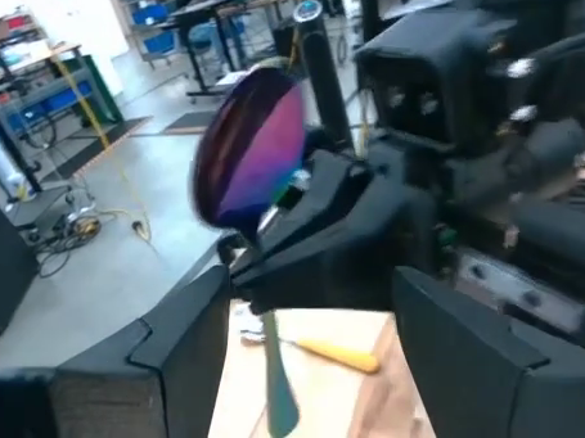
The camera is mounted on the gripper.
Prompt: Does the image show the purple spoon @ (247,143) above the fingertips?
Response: yes

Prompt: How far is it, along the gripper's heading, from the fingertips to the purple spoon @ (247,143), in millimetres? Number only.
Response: 29

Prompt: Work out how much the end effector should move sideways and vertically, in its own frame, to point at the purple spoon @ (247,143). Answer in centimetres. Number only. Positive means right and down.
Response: -1.8, -3.1

